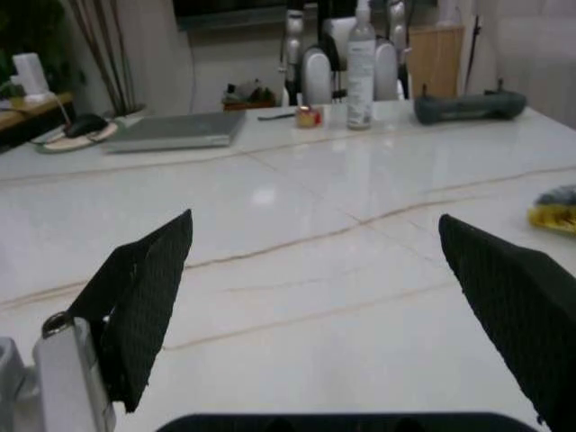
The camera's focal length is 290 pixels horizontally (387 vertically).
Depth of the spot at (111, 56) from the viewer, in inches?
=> 89.2 inches.
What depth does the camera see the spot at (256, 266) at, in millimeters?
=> 340 millimeters.
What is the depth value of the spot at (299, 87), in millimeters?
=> 1004 millimeters.
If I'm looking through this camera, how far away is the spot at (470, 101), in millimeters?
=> 613 millimeters.
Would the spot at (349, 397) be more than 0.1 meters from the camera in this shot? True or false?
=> True.
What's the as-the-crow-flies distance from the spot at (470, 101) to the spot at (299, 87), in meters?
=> 0.543 meters.
